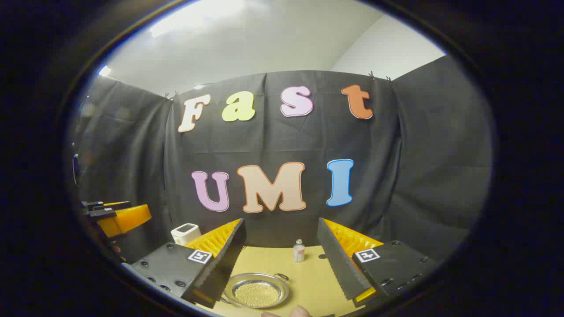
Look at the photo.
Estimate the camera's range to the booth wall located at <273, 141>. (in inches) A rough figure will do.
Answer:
Close to 30 in.
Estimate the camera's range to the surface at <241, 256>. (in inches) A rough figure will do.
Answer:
Close to 27 in.
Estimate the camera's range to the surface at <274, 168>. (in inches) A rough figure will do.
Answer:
Close to 30 in.
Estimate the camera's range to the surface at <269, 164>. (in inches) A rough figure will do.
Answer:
Close to 30 in.
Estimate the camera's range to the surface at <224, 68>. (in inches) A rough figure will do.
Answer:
Close to 54 in.
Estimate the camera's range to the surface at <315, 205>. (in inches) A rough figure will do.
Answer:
Close to 30 in.
